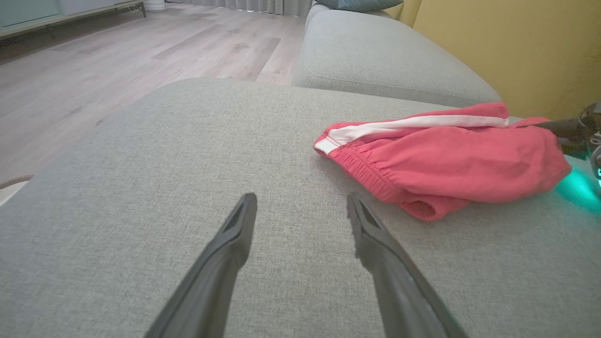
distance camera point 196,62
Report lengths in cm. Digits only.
144.7
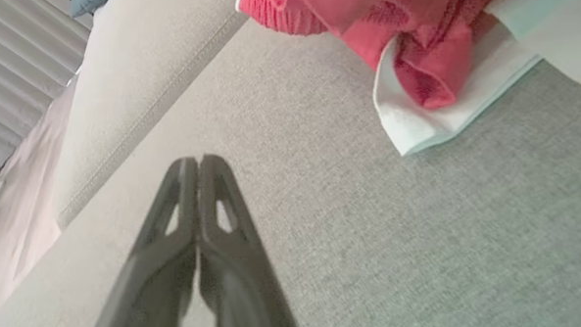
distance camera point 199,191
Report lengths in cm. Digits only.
9.2
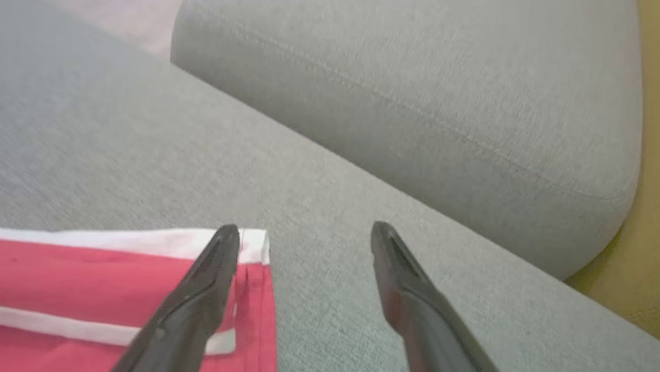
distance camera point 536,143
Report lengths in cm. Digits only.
33.2
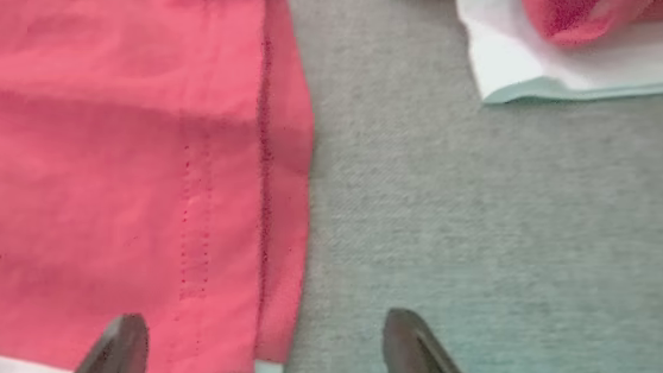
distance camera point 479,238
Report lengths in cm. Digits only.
14.0
